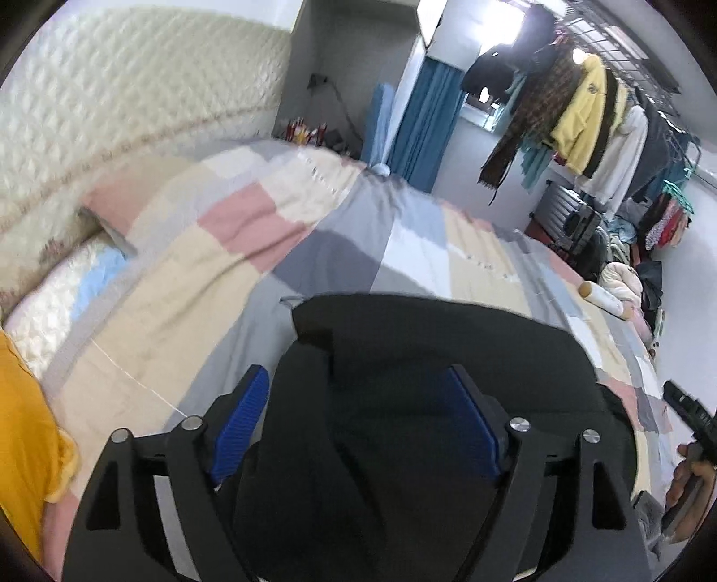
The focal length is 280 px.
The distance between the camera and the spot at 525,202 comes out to 76.9 inches.
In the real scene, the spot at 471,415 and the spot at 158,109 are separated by 29.6 inches, point to point.
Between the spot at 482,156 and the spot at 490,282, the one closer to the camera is the spot at 490,282.
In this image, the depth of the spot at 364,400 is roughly 7.1 inches.
